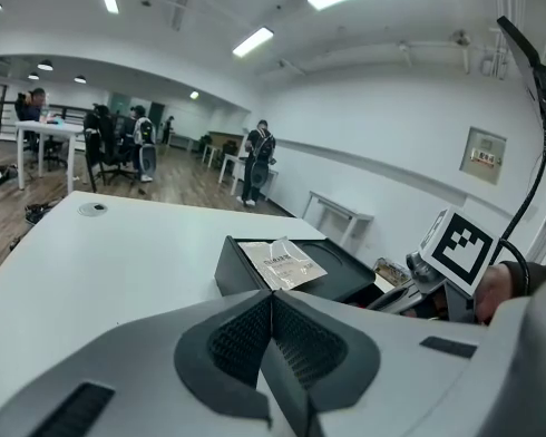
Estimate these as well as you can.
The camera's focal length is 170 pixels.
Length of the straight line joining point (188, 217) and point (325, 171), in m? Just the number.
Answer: 2.670
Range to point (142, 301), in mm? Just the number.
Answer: 167
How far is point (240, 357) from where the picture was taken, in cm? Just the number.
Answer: 7.5
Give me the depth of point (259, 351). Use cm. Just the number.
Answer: 9.1
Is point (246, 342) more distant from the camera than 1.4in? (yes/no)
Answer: yes
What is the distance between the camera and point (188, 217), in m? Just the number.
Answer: 0.402
